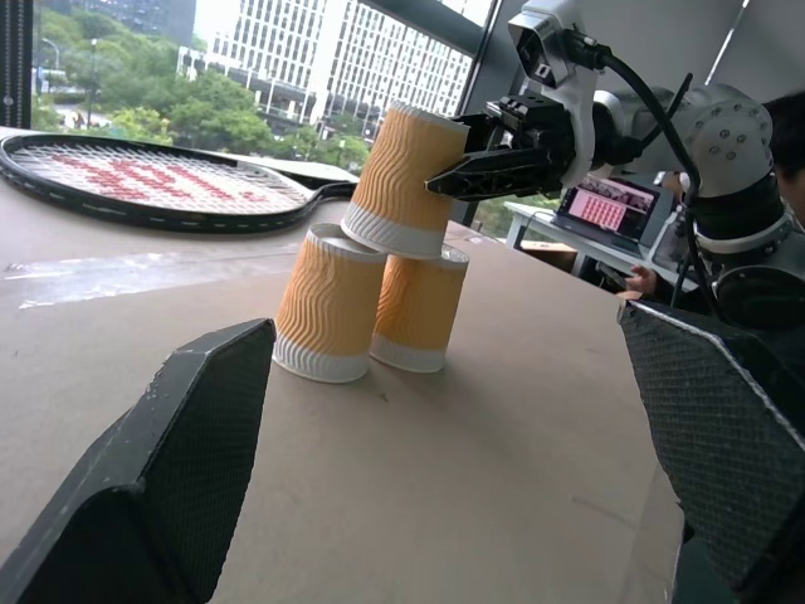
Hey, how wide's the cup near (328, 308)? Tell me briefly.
Edge to edge, the cup near (328, 308) spans 5.8cm.
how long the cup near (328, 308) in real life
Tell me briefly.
Lengthwise, the cup near (328, 308) comes in at around 10.2cm.
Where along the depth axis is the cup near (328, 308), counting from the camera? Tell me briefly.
The cup near (328, 308) sits 30.3cm from the camera.
